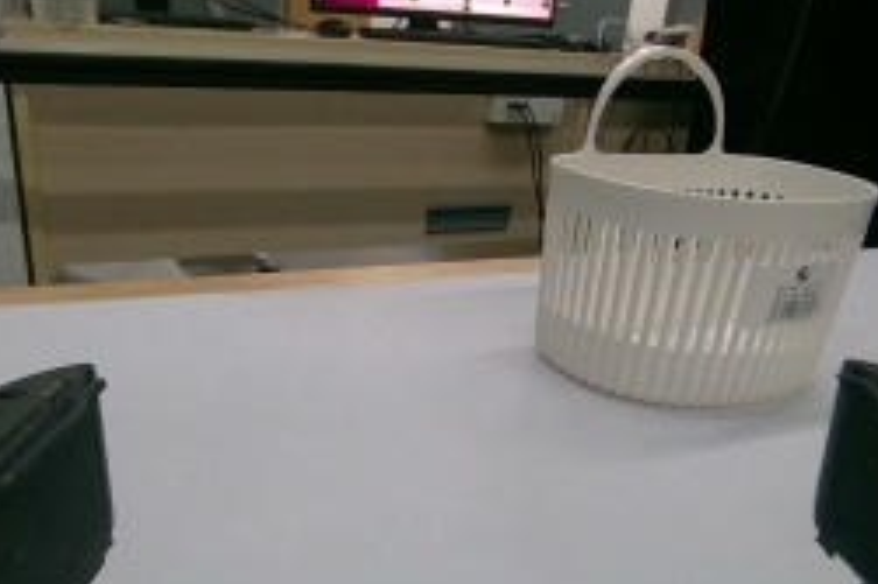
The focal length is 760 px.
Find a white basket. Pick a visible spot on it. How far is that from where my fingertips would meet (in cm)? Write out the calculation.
Where the fingertips would meet: at (443, 396), depth: about 11.4 cm
White basket: at (701, 243), depth: about 31.9 cm
Ahead = object depth - fingertip depth = 31.9 - 11.4 = 20.5 cm
Right of the fingertips: about 12.7 cm
Down from the fingertips: about -5.1 cm
Total distance = sqrt(ahead^2 + right^2 + down^2) = sqrt(20.5^2 + 12.7^2 + (-5.1)^2) = 24.6 cm
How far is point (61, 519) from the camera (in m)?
0.08
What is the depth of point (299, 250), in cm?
160.5
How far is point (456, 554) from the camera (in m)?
0.25
